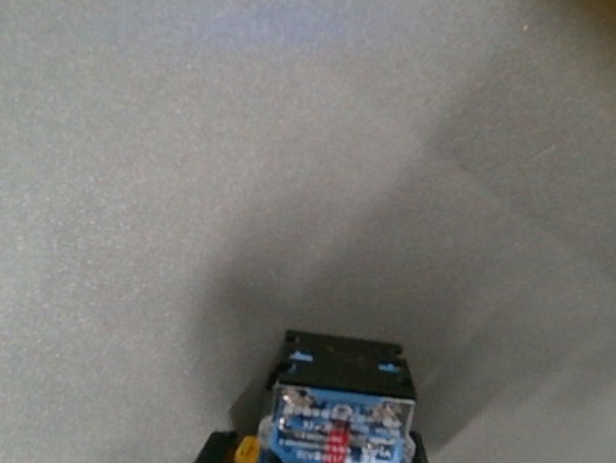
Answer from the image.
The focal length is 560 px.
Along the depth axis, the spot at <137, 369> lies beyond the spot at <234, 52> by 2.0 centimetres.
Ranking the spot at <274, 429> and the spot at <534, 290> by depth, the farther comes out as the spot at <534, 290>.
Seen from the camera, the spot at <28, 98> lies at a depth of 13.1 centimetres.
